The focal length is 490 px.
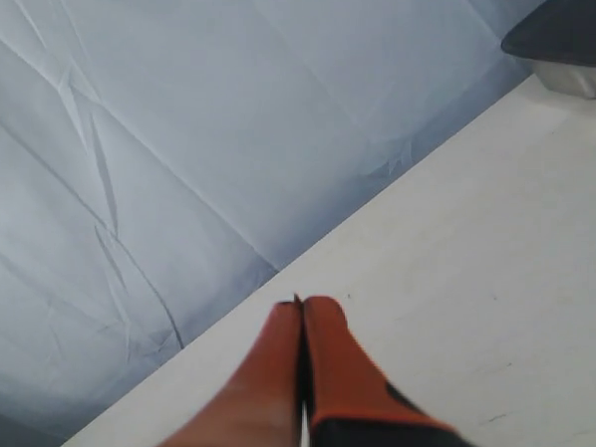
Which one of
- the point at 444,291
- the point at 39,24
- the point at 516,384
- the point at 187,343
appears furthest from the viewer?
the point at 187,343

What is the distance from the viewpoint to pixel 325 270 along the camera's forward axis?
2.082ft

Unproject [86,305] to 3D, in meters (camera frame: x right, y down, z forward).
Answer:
(-0.341, 0.131, 0.804)

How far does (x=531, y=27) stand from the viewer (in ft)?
1.85

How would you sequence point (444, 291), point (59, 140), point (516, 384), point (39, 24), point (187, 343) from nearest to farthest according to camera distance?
point (516, 384), point (444, 291), point (39, 24), point (59, 140), point (187, 343)

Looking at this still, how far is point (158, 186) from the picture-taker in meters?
0.72

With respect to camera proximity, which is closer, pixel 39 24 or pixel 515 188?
pixel 515 188

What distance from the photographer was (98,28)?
60.5 cm

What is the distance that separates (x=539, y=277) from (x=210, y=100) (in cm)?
46.5

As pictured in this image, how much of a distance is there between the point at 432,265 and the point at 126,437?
0.48 meters

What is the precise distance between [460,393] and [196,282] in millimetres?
522

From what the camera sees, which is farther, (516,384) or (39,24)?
(39,24)

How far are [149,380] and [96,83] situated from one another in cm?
44.8

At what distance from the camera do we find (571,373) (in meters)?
0.31

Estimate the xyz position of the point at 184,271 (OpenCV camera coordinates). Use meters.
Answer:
(-0.180, 0.076, 0.787)

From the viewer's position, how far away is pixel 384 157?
735mm

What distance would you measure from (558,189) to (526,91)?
0.23m

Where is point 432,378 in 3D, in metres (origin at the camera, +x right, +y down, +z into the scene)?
(0.103, 0.119, 0.385)

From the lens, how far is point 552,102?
1.817 feet

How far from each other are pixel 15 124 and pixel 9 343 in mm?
386

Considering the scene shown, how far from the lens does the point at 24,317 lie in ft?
2.65

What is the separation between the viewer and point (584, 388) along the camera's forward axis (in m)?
0.30

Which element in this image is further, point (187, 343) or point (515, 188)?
point (187, 343)
